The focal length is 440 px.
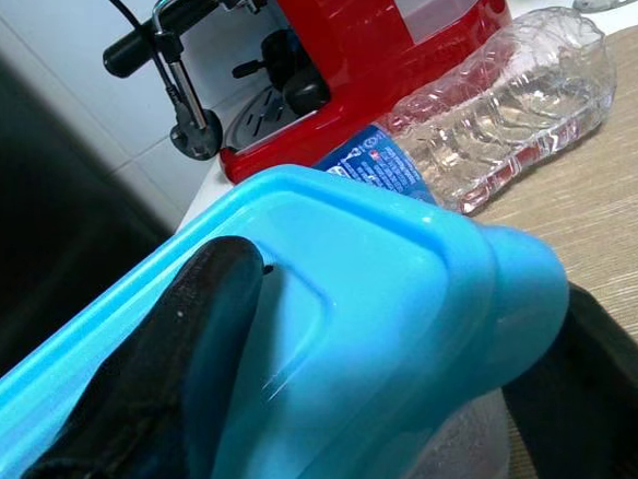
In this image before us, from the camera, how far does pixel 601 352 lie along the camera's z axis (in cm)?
6.3

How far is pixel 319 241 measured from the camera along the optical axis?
110mm

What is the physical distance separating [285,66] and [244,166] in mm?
158

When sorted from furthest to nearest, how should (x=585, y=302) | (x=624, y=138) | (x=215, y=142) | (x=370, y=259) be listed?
(x=215, y=142)
(x=624, y=138)
(x=370, y=259)
(x=585, y=302)

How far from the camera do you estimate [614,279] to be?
0.141 m

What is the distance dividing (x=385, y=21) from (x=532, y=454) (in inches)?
10.39

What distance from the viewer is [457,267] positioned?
2.78 inches

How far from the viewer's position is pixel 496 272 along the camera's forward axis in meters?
0.066

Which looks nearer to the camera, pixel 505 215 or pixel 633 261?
pixel 633 261

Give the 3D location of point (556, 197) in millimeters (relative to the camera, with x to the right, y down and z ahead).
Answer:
(100, -18, 181)

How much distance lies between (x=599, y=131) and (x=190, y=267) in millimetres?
197

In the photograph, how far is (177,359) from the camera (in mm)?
62

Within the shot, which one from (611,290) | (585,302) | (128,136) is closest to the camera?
(585,302)

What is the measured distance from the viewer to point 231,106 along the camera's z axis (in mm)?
550

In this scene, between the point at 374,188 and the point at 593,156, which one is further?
the point at 593,156

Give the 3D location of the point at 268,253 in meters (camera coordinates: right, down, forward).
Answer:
(-0.014, 0.004, 0.121)

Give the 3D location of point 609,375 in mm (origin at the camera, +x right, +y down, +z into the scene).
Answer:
(41, 19, 61)

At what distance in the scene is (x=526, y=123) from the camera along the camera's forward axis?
19.3 cm

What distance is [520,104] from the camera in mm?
194

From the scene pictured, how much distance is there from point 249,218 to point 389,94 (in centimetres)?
19.6

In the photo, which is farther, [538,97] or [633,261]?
[538,97]

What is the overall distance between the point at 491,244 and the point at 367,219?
0.120 ft

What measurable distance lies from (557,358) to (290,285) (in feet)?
0.187
